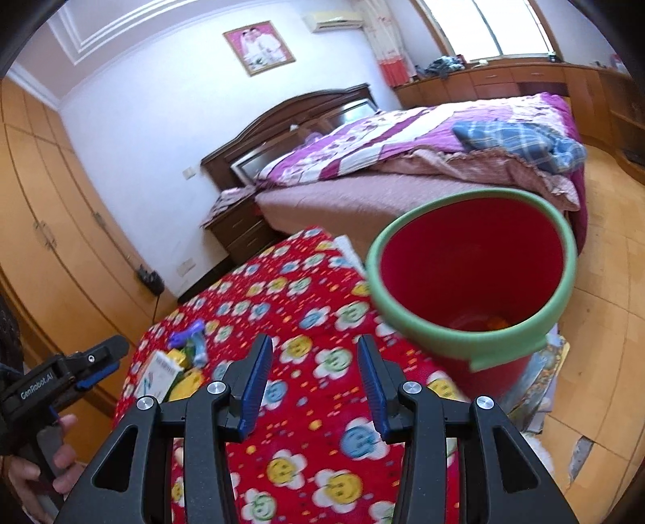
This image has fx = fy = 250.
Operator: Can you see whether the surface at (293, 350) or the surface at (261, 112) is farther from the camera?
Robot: Probably the surface at (261, 112).
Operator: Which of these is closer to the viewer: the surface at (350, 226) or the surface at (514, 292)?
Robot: Looks like the surface at (514, 292).
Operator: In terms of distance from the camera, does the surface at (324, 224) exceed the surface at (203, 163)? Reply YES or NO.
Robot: NO.
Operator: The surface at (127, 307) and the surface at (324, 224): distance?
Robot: Roughly 1.123m.
